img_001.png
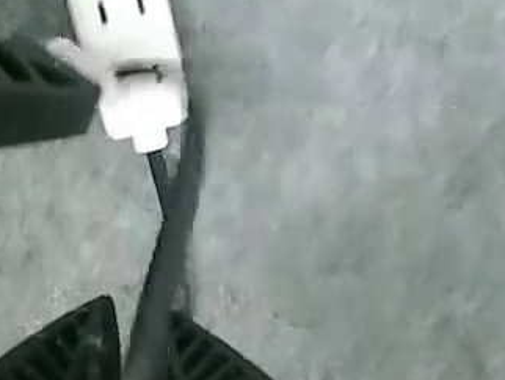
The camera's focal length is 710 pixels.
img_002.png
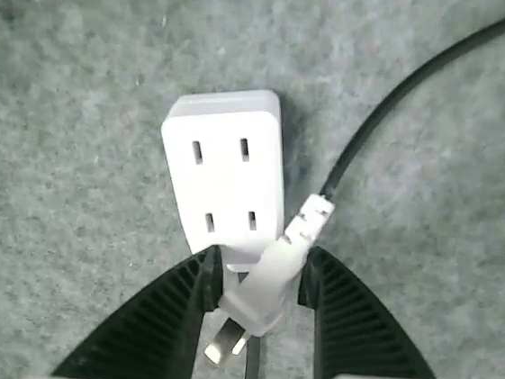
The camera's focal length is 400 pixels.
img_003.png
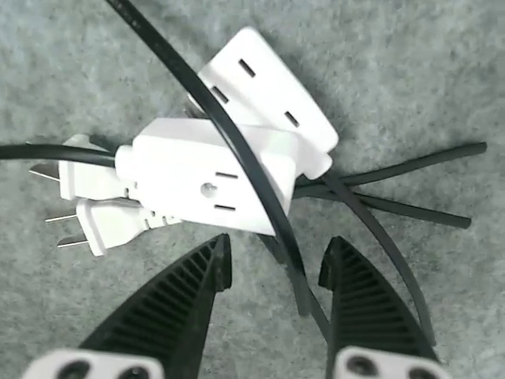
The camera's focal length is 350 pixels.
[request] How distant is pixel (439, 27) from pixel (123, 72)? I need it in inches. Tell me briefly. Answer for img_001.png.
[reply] About 4.6 in, straight-line.
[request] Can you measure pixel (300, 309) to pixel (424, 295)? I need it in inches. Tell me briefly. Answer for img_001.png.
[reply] Estimated: 2.0 in.
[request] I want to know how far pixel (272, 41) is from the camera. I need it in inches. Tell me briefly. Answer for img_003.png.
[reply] About 5.3 in.
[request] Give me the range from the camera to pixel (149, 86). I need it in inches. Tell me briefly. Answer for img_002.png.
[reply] Roughly 4.5 in.
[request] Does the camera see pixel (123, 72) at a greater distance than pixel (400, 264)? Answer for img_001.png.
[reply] No
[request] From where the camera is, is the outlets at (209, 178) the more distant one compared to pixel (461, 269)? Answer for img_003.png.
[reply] No
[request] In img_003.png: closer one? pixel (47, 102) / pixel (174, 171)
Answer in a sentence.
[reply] The nearer one is pixel (174, 171).
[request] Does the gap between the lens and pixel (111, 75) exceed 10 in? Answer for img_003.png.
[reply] No
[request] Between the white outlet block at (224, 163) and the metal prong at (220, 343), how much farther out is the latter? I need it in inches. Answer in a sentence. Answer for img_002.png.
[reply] The metal prong at (220, 343) is farther by 1.0 in.
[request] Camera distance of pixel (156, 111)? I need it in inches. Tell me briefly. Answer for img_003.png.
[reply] Roughly 5.5 in.
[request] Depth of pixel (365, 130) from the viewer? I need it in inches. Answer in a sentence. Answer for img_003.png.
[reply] Pixel (365, 130) sits about 5.9 in away.
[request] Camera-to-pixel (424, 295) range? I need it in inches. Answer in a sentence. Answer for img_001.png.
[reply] It's about 11.2 in away.
